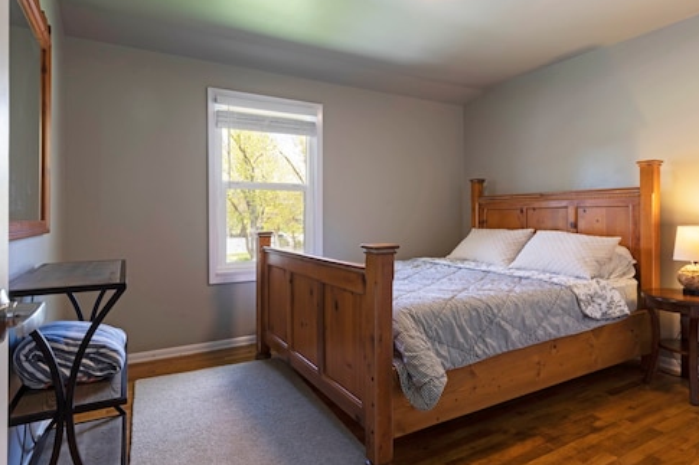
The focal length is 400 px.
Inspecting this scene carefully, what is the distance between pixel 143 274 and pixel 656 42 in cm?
419

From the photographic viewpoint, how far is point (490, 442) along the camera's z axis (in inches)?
78.9

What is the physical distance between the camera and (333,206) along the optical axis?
3.81 metres

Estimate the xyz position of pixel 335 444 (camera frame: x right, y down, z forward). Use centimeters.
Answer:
(-6, 101, 199)

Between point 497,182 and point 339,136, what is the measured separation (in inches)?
68.5

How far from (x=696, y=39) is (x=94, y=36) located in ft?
13.7

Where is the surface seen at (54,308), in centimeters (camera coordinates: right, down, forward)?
(-166, 42, 235)

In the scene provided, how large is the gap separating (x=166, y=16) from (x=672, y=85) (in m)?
3.55

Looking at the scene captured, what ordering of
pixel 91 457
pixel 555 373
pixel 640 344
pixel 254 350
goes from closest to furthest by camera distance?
pixel 91 457 → pixel 555 373 → pixel 640 344 → pixel 254 350

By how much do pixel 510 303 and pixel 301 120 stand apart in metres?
2.42

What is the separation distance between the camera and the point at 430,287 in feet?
7.97

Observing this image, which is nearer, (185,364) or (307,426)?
(307,426)

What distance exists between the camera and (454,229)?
4558mm

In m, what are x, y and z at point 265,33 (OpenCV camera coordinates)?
(-0.60, -1.46, 2.88)

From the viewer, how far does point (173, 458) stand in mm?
1912

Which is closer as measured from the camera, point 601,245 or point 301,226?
point 601,245

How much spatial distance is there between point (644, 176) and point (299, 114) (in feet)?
9.10

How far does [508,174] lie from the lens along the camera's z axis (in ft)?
13.2

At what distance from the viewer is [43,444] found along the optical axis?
197 cm

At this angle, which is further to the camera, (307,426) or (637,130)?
(637,130)

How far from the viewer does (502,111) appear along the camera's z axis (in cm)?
406

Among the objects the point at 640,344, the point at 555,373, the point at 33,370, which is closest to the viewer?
the point at 33,370

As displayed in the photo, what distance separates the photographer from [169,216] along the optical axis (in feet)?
10.5
